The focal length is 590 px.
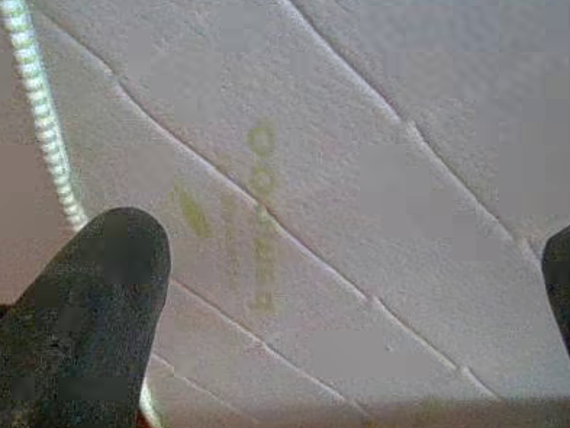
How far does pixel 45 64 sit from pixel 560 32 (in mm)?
234

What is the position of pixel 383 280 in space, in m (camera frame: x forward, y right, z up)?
(0.377, 0.064, -0.043)

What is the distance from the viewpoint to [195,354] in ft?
1.62

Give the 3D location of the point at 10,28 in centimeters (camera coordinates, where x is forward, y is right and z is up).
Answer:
(27.6, -12.5, 8.5)

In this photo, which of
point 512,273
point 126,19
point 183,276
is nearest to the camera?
point 126,19

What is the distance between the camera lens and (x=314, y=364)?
1.555 ft

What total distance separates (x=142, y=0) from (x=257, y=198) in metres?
0.12

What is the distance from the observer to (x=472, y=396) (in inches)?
18.74

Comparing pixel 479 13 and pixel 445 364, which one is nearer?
pixel 479 13

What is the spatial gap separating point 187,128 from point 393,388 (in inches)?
11.53

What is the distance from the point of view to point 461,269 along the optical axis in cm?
35.7

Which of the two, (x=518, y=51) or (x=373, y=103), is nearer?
(x=518, y=51)

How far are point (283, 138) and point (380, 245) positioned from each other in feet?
0.32

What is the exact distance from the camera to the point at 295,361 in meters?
0.48

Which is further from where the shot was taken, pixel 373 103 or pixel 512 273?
pixel 512 273

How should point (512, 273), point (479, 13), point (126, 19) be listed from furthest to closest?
point (512, 273)
point (126, 19)
point (479, 13)

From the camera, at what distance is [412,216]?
329mm

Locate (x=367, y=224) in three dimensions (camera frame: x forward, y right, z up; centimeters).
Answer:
(34.0, 4.8, -0.6)

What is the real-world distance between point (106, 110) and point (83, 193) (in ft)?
0.24

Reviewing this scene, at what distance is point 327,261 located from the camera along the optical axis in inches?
14.63

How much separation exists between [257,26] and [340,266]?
0.17 meters

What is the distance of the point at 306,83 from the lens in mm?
273

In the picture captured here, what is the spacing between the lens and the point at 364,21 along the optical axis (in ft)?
0.80
